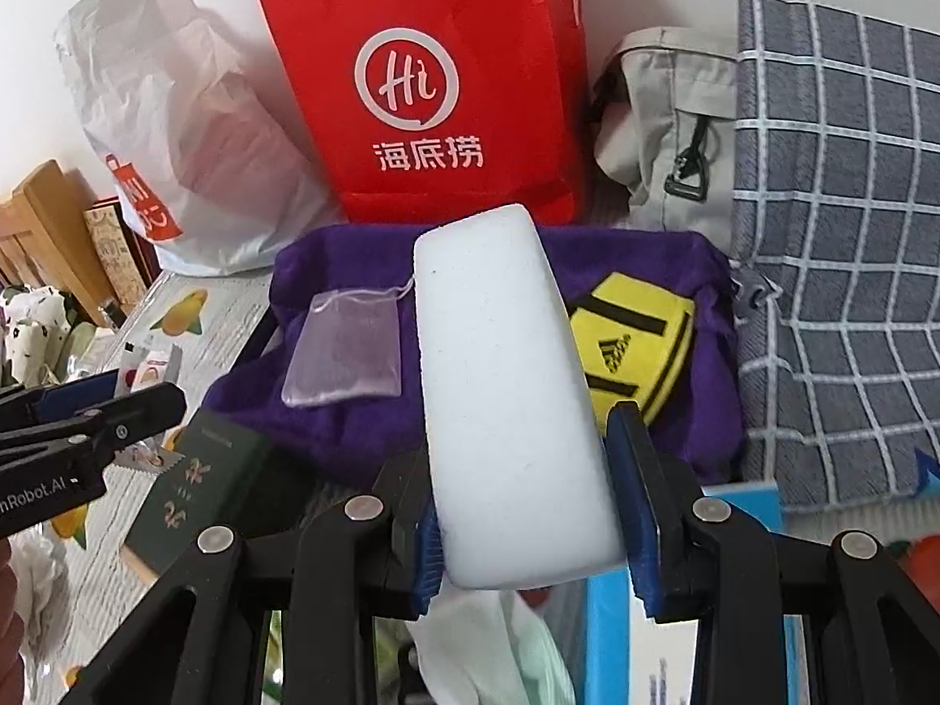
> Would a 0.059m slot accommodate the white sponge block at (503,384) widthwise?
Yes
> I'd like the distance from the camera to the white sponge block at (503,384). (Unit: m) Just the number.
0.099
